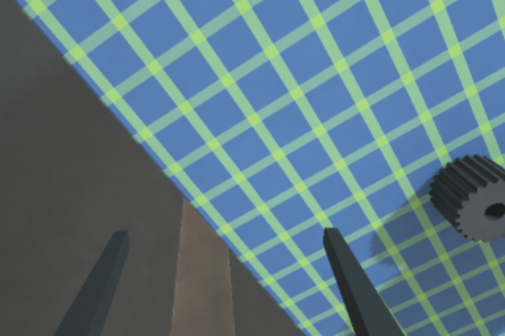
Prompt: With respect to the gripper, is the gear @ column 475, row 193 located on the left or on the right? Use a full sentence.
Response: To line up with the gear @ column 475, row 193, the gripper must shift right.

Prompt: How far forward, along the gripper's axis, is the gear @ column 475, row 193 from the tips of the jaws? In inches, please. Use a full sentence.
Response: Ignoring sideways offset, the gear @ column 475, row 193 is ahead of the fingertips along the tool axis by 1.8 inches.

